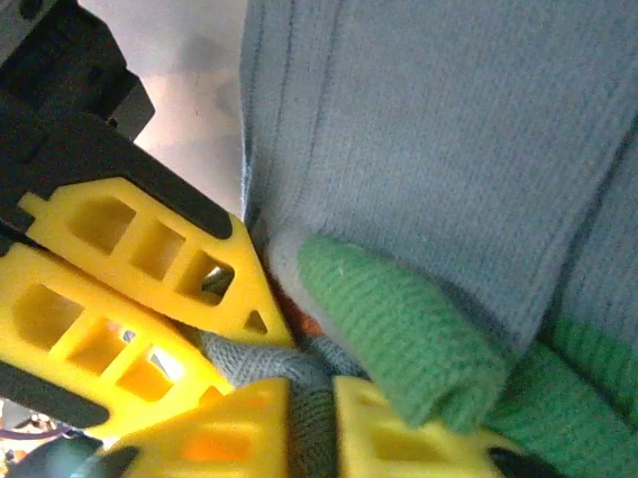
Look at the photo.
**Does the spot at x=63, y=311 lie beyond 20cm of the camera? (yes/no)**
No.

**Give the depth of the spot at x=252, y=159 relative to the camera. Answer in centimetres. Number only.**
11.2

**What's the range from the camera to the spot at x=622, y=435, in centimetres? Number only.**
6.6

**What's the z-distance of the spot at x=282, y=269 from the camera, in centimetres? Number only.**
10.0

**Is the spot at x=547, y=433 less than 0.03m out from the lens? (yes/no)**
No.

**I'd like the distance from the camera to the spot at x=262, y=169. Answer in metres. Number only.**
0.109

